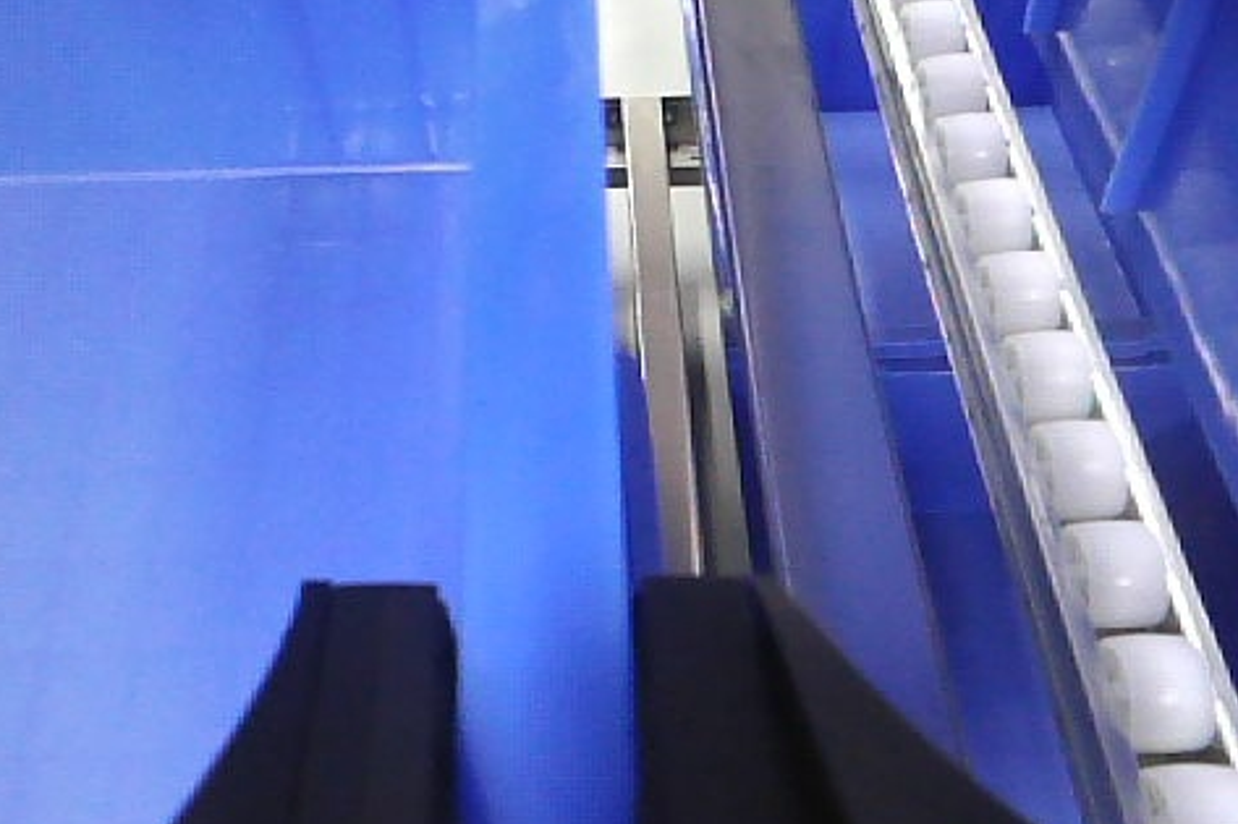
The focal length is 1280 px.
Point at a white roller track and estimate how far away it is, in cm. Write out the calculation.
Location: (1027, 357)
Opposite edges: (972, 388), (1099, 340)
Size in pixels = sqrt((1099 - 972)^2 + (388 - 340)^2) = 136 px
Physical size: about 4.2 cm
Depth = focal length * physical size / size in pixels = 1280 * 4.2 / 136 = 39.5 cm
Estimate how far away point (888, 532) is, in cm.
32.1
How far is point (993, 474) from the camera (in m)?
0.410
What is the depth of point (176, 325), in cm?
31.4
